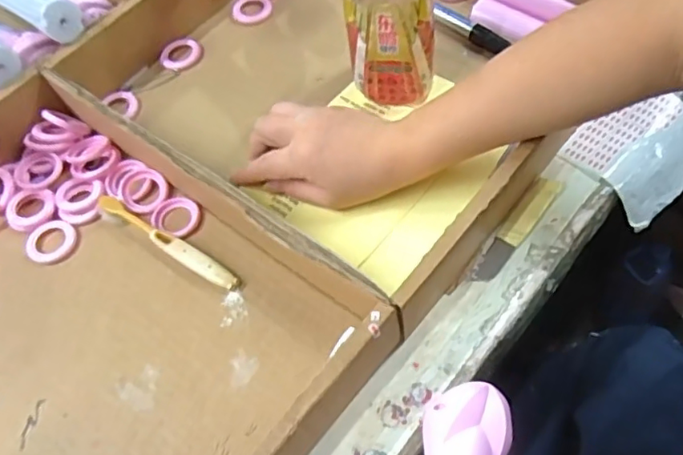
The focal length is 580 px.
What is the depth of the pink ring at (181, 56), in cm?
54.2
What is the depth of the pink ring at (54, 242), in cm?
45.2
